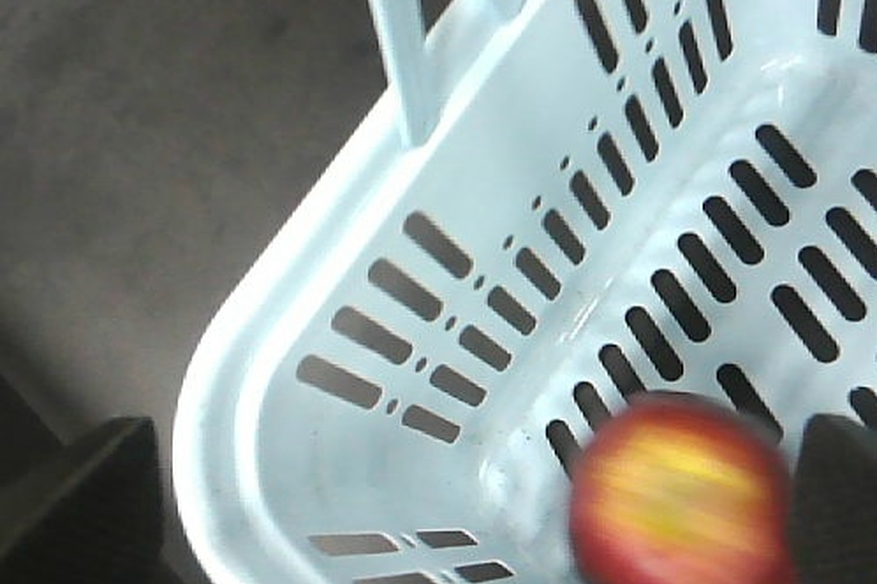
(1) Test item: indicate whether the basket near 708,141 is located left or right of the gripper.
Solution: I'm going with right.
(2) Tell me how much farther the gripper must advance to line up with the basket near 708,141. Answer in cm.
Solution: The basket near 708,141: 23.6cm.
